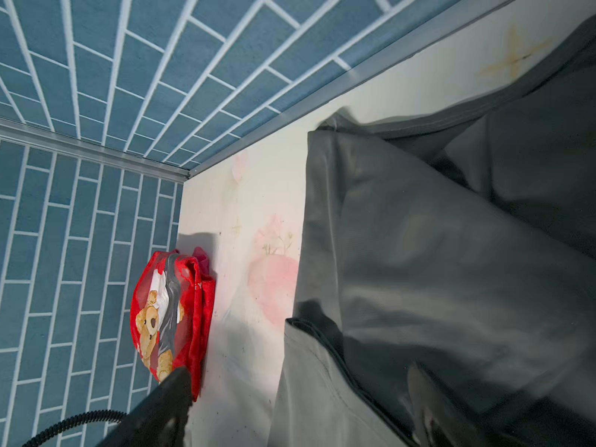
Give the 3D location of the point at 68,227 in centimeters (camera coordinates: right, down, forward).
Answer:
(-49.9, 0.8, 53.9)

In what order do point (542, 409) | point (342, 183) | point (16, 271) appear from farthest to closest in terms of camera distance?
point (16, 271) > point (342, 183) > point (542, 409)

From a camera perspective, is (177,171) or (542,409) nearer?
(542,409)

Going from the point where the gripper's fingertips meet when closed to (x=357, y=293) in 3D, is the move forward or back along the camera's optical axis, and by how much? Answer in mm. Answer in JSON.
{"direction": "forward", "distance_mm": 94}

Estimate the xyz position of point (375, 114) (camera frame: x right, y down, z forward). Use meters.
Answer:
(0.066, -0.086, 0.217)

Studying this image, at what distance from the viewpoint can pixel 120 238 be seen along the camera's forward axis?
0.59m

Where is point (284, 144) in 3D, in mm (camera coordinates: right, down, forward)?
(-17, -91, 317)

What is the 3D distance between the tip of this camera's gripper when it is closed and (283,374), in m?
0.18

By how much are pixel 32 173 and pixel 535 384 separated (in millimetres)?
776

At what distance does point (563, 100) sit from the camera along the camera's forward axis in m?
0.12

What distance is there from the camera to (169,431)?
0.251 ft

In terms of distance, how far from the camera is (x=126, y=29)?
24.4cm

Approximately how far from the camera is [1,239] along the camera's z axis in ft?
1.56

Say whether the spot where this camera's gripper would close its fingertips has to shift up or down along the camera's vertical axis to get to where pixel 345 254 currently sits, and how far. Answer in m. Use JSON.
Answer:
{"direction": "up", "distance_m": 0.031}

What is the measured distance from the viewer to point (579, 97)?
0.12 m

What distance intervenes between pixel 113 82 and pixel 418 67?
36.0 centimetres

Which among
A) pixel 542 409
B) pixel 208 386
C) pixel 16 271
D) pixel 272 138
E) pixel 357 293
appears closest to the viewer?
pixel 542 409

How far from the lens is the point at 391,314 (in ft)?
0.52

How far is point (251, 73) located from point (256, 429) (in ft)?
1.22

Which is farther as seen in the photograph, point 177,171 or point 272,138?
point 177,171

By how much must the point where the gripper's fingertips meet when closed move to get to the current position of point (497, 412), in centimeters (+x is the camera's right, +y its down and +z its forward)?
(9.6, 3.0, 2.4)

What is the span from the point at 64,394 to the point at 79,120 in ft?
1.75

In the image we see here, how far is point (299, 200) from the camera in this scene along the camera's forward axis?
275mm

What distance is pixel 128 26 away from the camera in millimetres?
240

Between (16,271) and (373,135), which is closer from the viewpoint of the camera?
(373,135)

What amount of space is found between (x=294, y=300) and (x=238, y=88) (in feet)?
0.81

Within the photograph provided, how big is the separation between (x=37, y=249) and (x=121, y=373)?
319mm
